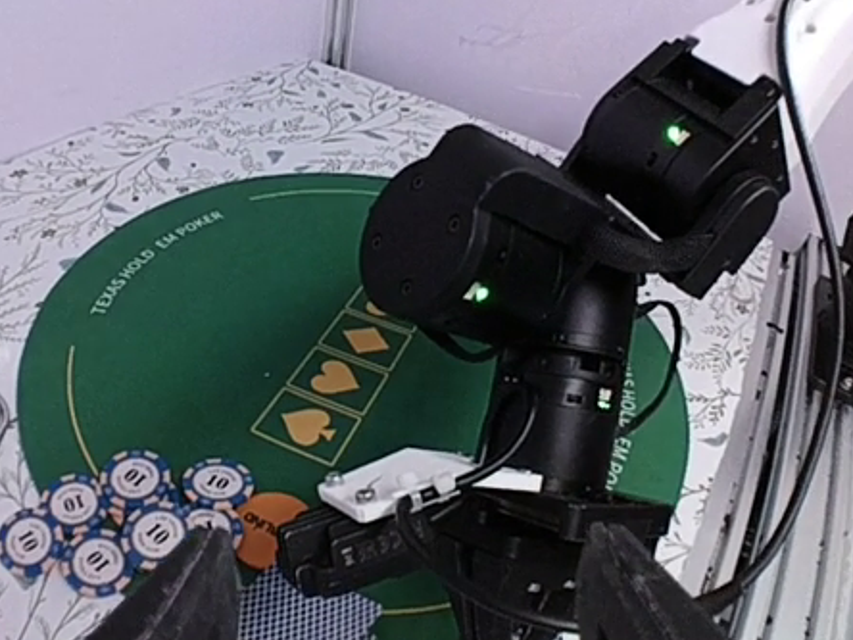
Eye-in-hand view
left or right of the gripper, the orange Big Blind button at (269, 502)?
left
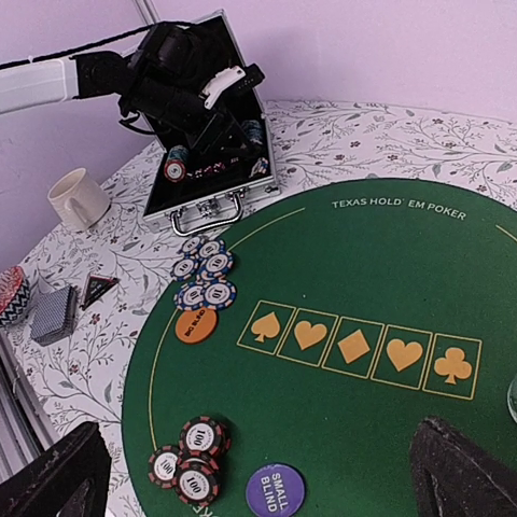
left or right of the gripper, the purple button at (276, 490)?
right
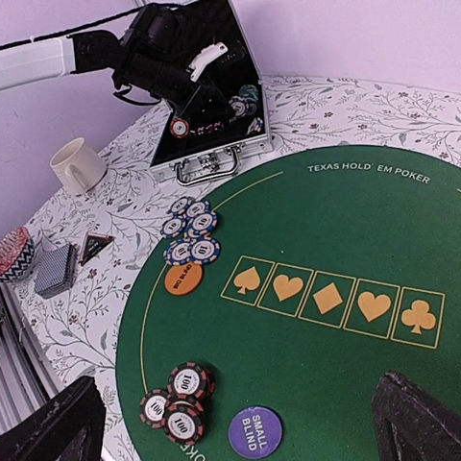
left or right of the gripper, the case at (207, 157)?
left
